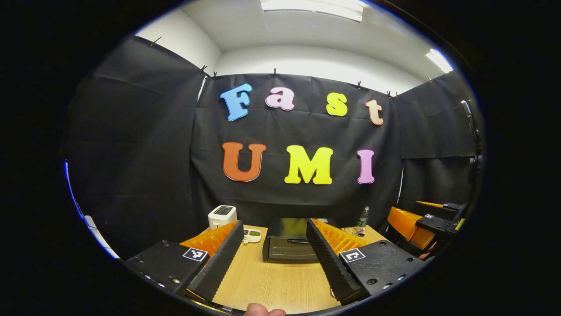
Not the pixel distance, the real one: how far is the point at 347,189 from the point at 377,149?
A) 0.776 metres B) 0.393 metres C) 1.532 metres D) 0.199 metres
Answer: B) 0.393 metres
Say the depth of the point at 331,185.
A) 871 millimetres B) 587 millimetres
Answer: A) 871 millimetres
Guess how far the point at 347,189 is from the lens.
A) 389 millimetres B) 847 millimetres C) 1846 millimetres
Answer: B) 847 millimetres
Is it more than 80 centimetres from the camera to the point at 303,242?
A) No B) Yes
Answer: A) No
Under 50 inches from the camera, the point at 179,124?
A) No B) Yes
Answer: B) Yes
